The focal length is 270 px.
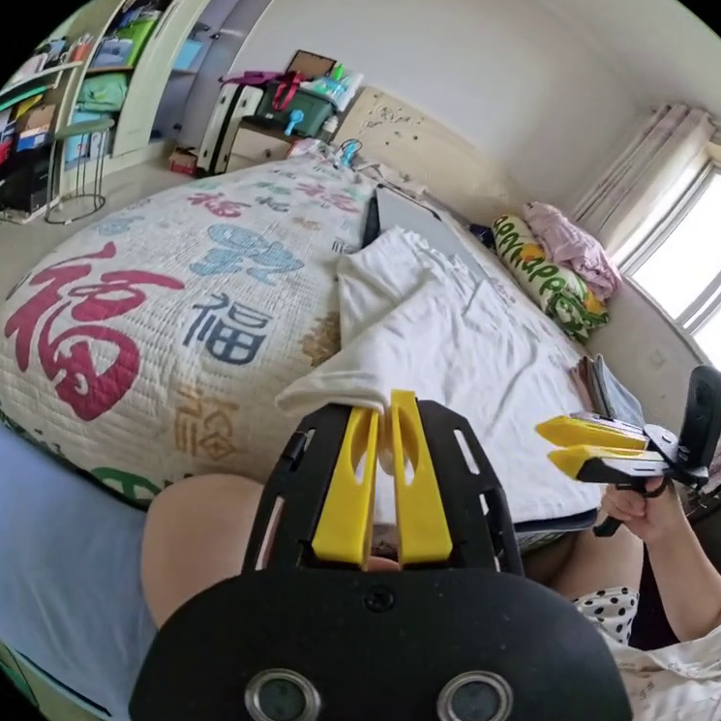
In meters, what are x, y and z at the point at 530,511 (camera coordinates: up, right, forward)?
(-0.231, 0.262, 0.326)

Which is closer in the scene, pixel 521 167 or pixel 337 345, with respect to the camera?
pixel 337 345

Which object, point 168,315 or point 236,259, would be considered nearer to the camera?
point 168,315

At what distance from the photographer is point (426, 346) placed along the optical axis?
481 mm

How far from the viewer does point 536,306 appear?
5.607 feet

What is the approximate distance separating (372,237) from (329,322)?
19.06 inches

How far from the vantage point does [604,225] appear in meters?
1.734

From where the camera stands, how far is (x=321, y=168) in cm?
143.5

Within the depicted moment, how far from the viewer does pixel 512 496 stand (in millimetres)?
329

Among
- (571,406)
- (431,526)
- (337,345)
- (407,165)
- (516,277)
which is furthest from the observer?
(407,165)

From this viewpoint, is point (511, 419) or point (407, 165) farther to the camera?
point (407, 165)

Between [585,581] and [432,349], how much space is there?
2.245 feet

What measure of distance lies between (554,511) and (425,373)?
34.0 cm

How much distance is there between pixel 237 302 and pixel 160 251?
17.4cm

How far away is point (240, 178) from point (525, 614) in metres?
1.105

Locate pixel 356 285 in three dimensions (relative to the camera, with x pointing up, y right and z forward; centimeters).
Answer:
(15.1, -0.9, 53.6)

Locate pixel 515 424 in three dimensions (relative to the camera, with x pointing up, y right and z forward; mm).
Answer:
(-119, 295, 455)

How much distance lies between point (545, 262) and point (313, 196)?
5.605 feet

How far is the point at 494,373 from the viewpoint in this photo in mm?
542

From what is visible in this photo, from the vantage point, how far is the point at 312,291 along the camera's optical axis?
489 mm

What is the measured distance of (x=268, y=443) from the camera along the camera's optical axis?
295mm

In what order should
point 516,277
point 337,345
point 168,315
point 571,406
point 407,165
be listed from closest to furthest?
point 168,315 → point 337,345 → point 571,406 → point 516,277 → point 407,165

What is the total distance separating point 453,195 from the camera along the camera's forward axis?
8.051 ft
